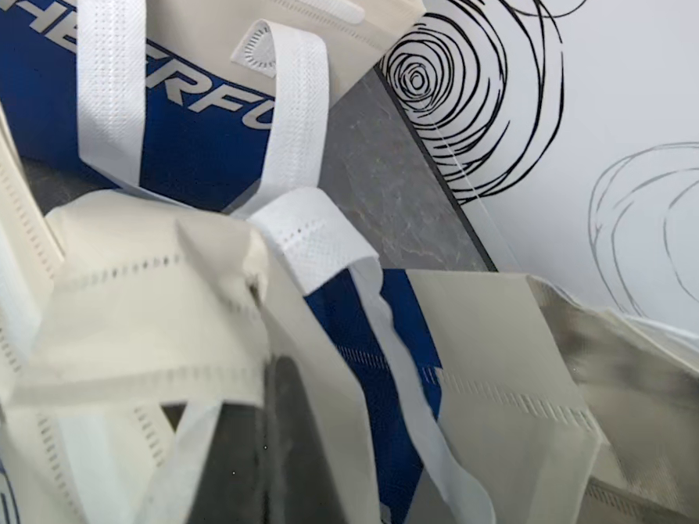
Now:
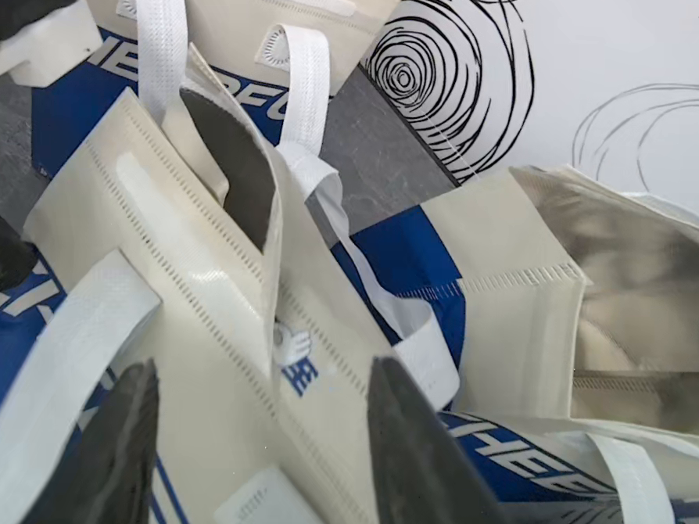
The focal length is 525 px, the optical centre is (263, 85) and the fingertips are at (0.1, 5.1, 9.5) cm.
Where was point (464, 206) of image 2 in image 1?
[459, 292]
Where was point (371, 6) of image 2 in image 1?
[384, 16]
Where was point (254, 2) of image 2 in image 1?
out of view
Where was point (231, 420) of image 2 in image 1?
out of view
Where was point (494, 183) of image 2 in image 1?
[500, 282]
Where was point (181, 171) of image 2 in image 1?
[44, 244]
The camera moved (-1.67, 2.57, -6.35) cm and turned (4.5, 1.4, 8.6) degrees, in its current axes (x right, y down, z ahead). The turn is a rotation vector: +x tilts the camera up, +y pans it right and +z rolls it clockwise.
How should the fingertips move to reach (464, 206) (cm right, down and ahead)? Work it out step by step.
Match in image 1: (459, 292)
Lens distortion: small
With the camera's turn undone = (459, 292) rotated by (-4.5, -1.4, -8.6) degrees = (483, 307)
Shift in y = 307 - 206 = 101 px
Pixels from centre = 307 - 85 = 222 px
Depth = (focal length × move down - pixels from centre × move ahead) / shift = (525 × 2.57 - 222 × (-6.35)) / 101 = (1349.25 - (-1409.7)) / 101 = 2758.95 / 101 = 27.3 cm
Right of the camera ≈ 10.5 cm
Down from the camera ≈ 5.9 cm
From the fingertips = (right, down, depth) - fingertips = (10.5, 5.9, 27.3) - (0.1, 5.1, 9.5) = (10.4, 0.8, 17.8) cm
Is that point where the fingertips would close? no
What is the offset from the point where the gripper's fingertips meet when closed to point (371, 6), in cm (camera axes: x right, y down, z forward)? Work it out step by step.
Match in image 1: (384, 16)
Lens distortion: small
With the camera's turn undone = (384, 16) rotated by (-4.5, -1.4, -8.6) degrees = (361, 42)
Shift in y = 42 - 6 = 36 px
Pixels from centre = 42 - 85 = -43 px
Depth = (focal length × move down - pixels from centre × move ahead) / shift = (525 × 2.57 - (-43) × (-6.35)) / 36 = (1349.25 - 273.05) / 36 = 1076.2 / 36 = 29.9 cm
Right of the camera ≈ 6.2 cm
Down from the camera ≈ -4.2 cm
From the fingertips = (right, down, depth) - fingertips = (6.2, -4.2, 29.9) - (0.1, 5.1, 9.5) = (6.1, -9.3, 20.4) cm
Is that point where the fingertips would close? no
